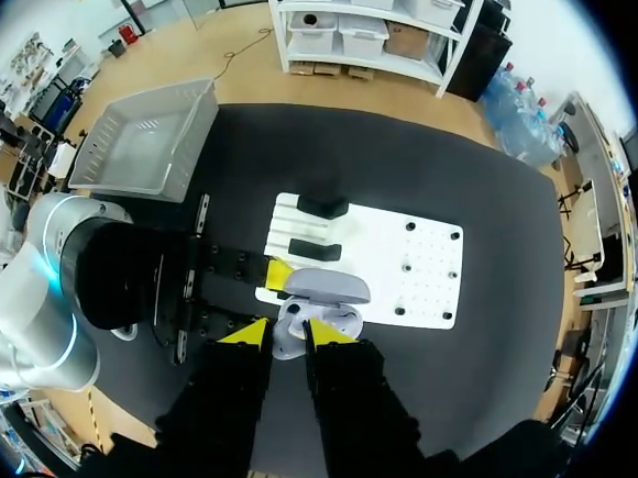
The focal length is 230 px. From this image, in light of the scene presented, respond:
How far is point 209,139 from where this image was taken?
36.8 centimetres

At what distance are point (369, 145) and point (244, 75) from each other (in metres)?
1.62

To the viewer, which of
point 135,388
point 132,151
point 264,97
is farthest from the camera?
point 264,97

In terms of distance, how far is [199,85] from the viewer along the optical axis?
1.048ft

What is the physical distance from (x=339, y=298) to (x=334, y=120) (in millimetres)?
349

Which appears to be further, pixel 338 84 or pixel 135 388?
pixel 338 84

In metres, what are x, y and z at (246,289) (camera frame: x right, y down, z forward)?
(-0.100, 0.071, 0.310)

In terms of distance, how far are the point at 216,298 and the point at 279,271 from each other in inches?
8.54

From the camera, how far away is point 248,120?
0.38 m

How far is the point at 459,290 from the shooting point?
1.009 feet

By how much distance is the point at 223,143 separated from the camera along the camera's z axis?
36.5 cm

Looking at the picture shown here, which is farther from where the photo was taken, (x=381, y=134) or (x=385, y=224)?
(x=381, y=134)

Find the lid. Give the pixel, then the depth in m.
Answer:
[328, 284], 0.122 m

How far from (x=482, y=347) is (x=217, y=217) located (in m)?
0.49

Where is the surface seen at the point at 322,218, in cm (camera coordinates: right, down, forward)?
(0.5, -2.9, 32.6)

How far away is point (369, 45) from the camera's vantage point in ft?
3.48

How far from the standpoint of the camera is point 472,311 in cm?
30.2

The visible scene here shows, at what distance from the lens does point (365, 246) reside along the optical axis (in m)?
0.32
